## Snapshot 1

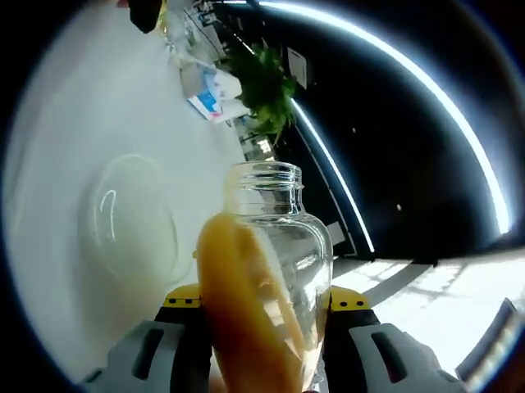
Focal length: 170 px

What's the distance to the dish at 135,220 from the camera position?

10 cm

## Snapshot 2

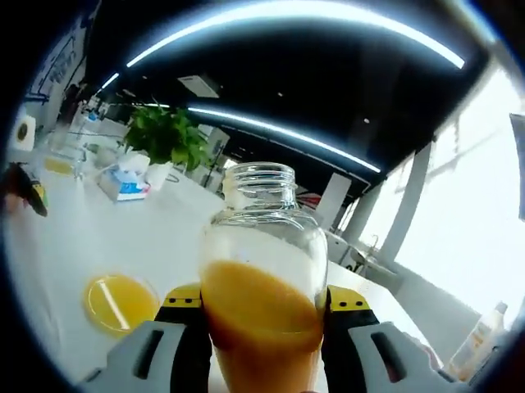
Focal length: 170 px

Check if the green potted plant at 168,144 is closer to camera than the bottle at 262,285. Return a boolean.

False

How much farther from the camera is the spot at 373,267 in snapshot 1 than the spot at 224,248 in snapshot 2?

294 cm

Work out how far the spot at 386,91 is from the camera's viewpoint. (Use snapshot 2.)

164 cm

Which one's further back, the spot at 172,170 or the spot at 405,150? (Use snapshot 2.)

The spot at 405,150

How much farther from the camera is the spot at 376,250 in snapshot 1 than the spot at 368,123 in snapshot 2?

111 cm

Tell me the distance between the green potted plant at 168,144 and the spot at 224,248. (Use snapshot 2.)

55 cm

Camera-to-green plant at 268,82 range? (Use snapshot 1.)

43 cm

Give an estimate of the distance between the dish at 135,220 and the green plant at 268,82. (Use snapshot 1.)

50 cm

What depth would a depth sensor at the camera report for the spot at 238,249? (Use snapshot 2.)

7 cm

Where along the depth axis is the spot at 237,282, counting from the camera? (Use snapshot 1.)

6 cm

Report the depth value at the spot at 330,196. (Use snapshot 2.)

481 cm

